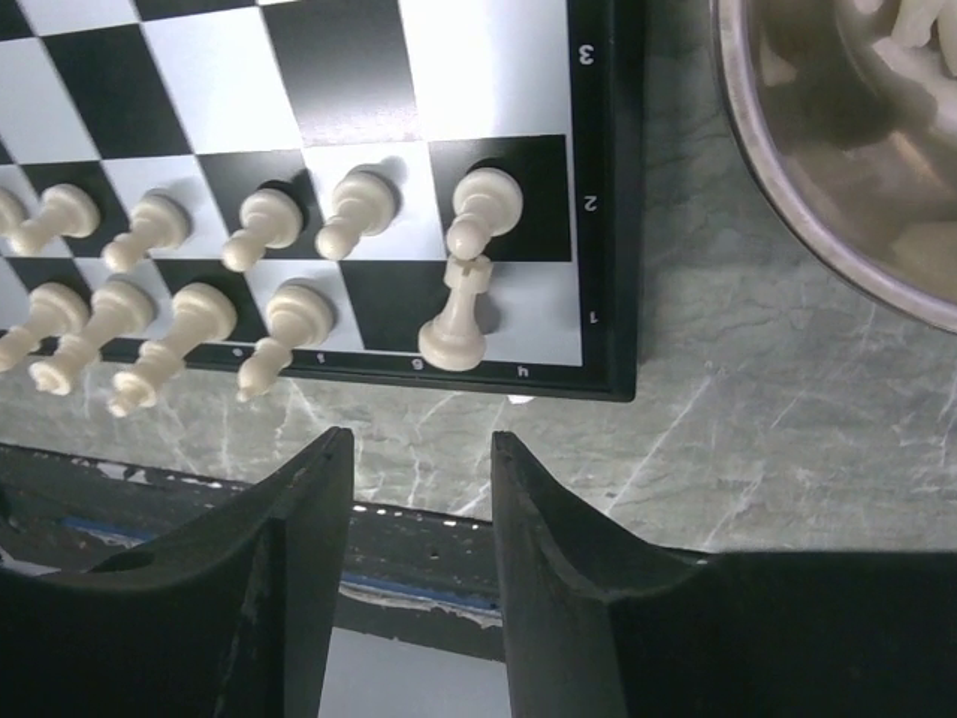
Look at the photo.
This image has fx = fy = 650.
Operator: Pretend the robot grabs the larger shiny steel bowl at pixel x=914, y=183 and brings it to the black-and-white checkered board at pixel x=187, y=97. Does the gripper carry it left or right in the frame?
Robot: left
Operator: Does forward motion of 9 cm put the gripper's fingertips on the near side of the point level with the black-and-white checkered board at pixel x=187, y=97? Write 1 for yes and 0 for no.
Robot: 0
